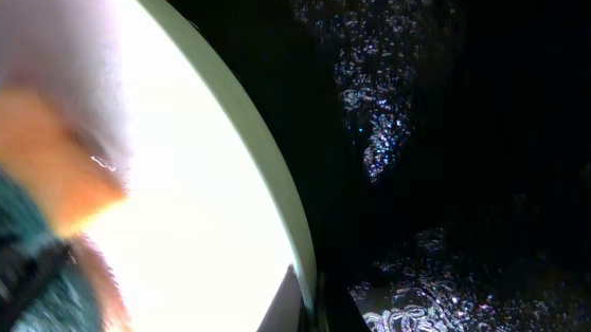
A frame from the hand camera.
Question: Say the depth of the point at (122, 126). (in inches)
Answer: ~4.2 inches.

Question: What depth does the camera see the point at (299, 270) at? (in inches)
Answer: ~3.3 inches.

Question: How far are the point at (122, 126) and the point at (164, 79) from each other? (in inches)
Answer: ~1.0 inches.

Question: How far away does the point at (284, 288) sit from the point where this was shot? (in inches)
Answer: ~3.1 inches.

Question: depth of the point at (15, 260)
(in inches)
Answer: ~4.8 inches.

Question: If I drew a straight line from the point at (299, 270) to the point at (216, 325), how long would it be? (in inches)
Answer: ~2.3 inches.

